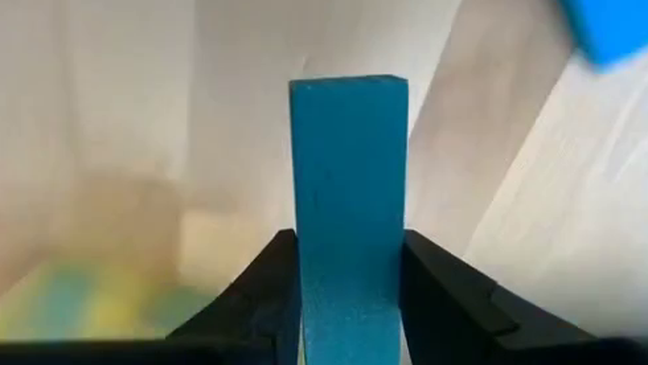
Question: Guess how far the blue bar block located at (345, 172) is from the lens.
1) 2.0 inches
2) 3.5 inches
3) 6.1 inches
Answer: 2

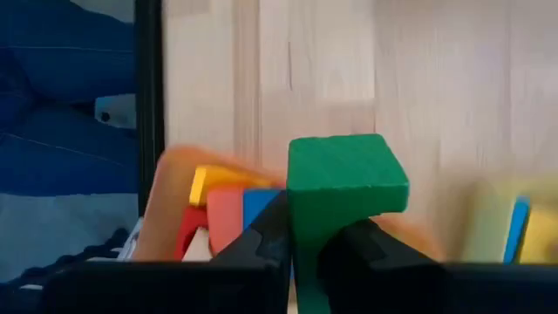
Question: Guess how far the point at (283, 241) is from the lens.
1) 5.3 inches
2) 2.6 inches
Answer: 2

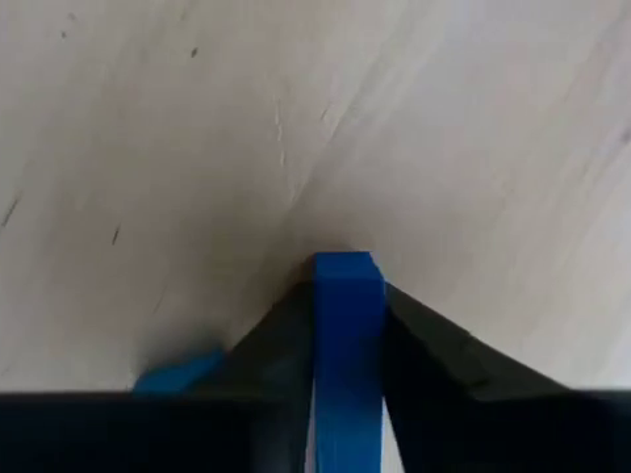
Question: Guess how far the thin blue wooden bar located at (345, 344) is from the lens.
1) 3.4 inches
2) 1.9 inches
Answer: 1

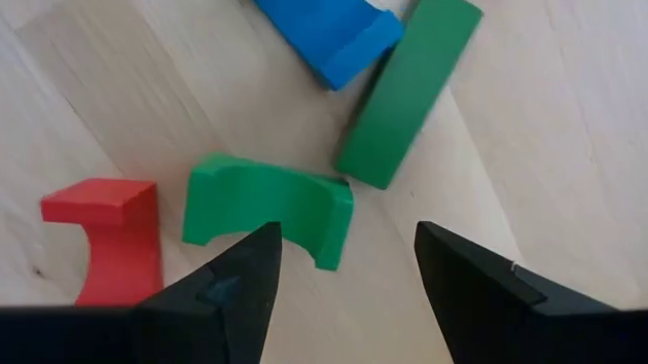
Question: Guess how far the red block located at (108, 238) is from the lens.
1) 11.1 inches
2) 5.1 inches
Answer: 2

